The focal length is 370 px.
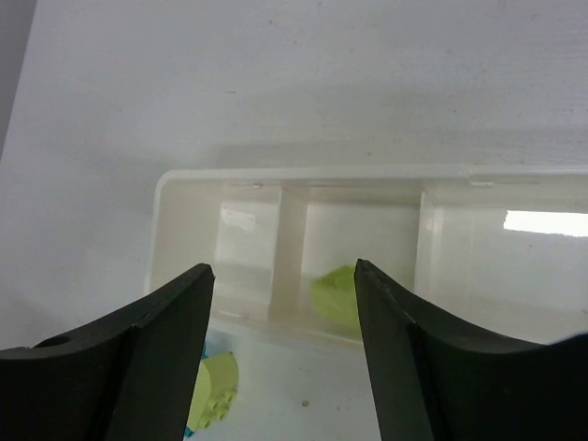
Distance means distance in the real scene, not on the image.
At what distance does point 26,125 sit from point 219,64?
336 mm

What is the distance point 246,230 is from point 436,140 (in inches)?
5.92

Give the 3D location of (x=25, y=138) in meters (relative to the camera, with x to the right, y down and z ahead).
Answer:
(-0.359, -0.109, 0.491)

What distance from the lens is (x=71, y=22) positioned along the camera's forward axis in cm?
46.4

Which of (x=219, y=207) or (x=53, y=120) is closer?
(x=219, y=207)

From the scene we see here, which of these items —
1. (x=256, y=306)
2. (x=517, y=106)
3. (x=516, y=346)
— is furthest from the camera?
(x=256, y=306)

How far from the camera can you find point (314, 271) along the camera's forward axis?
10.05 inches

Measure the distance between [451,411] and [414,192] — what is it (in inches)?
5.98

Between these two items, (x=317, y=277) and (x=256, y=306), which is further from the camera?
(x=256, y=306)

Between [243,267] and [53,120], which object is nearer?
[243,267]

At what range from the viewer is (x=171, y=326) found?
3.99 inches

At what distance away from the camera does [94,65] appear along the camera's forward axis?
0.427 metres

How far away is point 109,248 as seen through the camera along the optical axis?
0.377 metres

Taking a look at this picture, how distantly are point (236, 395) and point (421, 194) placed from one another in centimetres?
20.3

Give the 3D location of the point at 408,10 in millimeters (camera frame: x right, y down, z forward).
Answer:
(78, -142, 247)

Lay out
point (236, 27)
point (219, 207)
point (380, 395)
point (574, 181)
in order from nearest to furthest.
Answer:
point (380, 395), point (574, 181), point (219, 207), point (236, 27)

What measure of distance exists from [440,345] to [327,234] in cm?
18.8

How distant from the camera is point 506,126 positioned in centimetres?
21.1

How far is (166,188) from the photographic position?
0.847 feet

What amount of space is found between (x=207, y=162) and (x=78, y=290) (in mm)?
215

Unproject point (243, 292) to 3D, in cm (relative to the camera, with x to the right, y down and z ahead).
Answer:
(-3.9, 5.6, 28.4)

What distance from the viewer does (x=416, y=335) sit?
0.250 ft

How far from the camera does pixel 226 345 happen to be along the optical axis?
291mm
